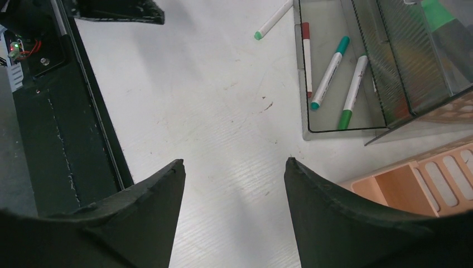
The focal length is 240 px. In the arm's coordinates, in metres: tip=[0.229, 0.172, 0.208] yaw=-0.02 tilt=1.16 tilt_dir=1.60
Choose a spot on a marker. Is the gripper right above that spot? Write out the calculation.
Marker: at (337, 57)
Going straight down, the gripper lands at: (254, 186)
Error right in the image ≈ 0.129 m
Error up in the image ≈ 0.185 m
Image right, in the arm's axes = (cos(yaw), sin(yaw)) = (cos(-0.02), sin(-0.02)) = (1.000, -0.020)
Image up, in the arm's axes = (-sin(yaw), cos(yaw)) = (0.020, 1.000)
Move = error right × image right + error up × image up = 0.129 × (1.000, -0.020) + 0.185 × (0.020, 1.000) = (0.133, 0.182) m
Goal = tip + move = (0.229, 0.172) + (0.133, 0.182) = (0.362, 0.354) m
Distance to move = √(0.133² + 0.182²) = 0.225 m
Lined up (within 0.02 m)? 0.225 ≥ 0.02, so no
